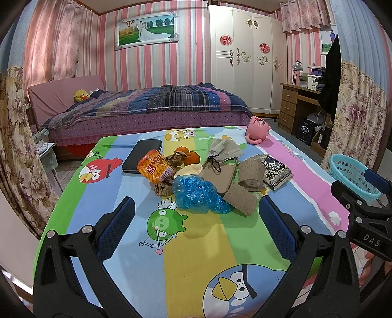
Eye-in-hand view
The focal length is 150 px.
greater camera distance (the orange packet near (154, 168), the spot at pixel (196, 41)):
spot at pixel (196, 41)
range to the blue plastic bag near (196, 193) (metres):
0.23
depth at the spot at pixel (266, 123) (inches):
18
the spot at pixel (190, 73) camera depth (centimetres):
274
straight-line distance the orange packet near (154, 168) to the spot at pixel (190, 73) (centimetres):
300
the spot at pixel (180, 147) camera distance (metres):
0.40
